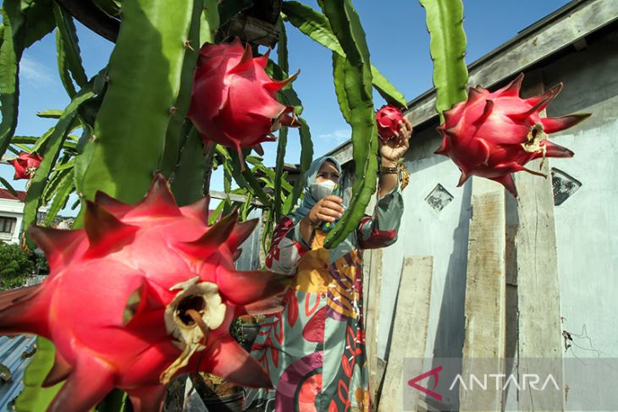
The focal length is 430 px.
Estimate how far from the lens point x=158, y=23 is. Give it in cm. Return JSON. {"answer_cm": 32.1}
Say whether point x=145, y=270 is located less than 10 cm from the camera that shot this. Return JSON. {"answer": false}
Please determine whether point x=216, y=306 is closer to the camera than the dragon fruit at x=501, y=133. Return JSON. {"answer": true}
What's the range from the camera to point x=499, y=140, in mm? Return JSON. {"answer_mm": 376}
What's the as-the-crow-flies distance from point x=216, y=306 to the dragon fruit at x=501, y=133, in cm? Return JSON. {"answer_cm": 28.7}
